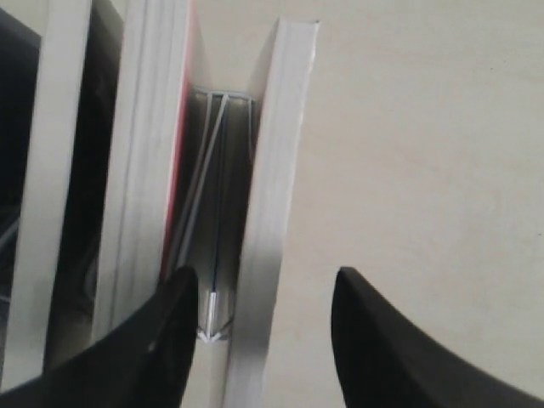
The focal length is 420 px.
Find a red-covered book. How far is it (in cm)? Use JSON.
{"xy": [154, 127], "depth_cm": 11.4}
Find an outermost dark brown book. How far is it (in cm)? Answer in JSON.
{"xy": [274, 170], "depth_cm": 11.7}
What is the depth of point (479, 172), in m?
0.333
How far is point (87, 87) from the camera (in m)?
0.126
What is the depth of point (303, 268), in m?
0.331
